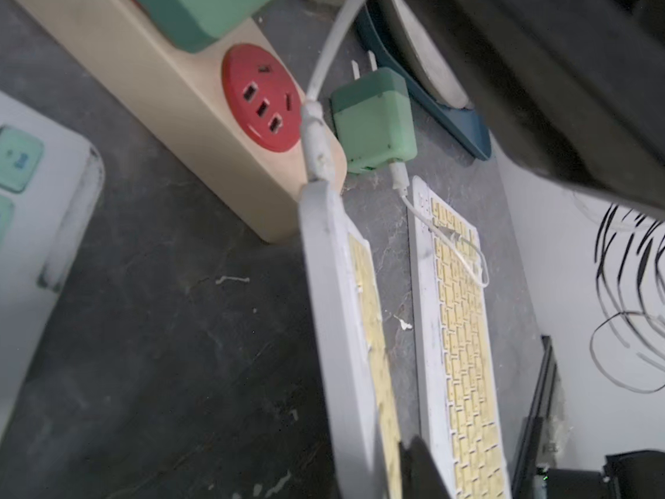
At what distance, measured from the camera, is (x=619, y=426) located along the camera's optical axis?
0.602 m

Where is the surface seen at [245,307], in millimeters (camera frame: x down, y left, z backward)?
(20, 31, -155)

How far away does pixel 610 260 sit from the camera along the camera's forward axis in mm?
563

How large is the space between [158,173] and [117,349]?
0.174 ft

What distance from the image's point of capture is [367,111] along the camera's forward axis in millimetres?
213

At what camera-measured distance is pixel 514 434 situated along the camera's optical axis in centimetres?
38.7

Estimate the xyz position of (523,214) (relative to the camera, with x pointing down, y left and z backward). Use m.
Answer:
(-0.055, -0.321, -0.620)

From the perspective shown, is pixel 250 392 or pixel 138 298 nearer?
pixel 138 298

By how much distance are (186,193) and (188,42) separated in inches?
1.94

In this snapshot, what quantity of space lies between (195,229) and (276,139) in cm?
4.1

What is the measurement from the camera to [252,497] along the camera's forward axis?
0.144m

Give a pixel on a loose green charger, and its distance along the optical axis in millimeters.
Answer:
[371,123], 213 millimeters

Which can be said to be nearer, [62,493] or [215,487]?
[62,493]

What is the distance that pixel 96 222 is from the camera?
12.0cm

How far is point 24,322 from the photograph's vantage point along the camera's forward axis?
10.1cm

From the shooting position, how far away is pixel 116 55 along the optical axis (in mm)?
118

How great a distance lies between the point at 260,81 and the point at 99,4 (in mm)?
48

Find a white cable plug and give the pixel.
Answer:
[316, 145]

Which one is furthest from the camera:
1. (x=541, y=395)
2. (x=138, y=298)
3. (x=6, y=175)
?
(x=541, y=395)
